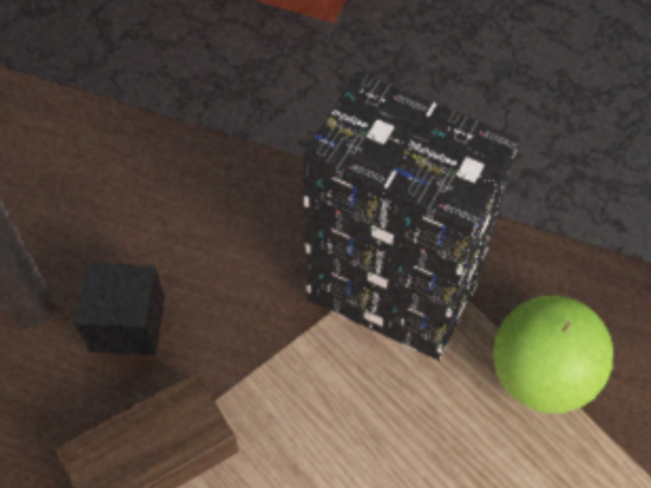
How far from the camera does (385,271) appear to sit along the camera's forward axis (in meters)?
0.553

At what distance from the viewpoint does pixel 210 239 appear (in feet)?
2.175

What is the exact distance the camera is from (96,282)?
0.599 m

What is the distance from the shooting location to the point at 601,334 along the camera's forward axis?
1.836 feet

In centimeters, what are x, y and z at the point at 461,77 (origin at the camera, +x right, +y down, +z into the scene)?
(26.7, -32.6, 189.0)

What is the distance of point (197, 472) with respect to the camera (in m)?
0.571

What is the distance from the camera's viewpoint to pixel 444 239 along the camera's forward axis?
0.495m

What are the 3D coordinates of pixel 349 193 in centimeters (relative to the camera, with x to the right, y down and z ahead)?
(1.3, -2.6, 50.4)

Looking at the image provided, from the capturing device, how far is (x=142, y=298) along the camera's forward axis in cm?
59.3

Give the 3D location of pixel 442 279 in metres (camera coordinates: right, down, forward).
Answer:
(0.065, 0.020, 0.529)

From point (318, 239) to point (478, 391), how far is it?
14.6 centimetres

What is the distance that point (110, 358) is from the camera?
24.35 inches

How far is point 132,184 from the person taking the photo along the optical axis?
685mm
